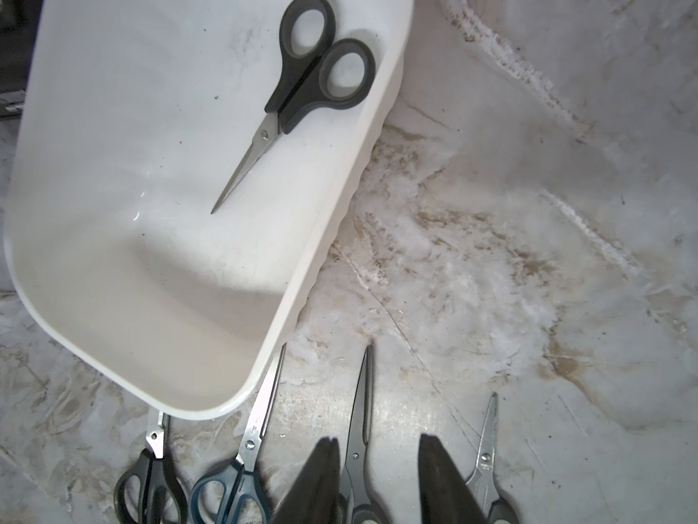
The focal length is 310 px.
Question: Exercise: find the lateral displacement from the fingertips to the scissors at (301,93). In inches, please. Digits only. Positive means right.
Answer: -1.9

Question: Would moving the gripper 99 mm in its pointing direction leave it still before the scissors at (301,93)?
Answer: Yes.

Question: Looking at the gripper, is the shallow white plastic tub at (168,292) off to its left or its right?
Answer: left

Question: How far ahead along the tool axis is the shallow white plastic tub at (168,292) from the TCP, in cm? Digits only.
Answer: 13.8

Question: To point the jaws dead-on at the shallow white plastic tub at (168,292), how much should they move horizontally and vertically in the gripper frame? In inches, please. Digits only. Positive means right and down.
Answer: -6.2, 1.0

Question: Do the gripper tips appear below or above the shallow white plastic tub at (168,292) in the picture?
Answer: Below.

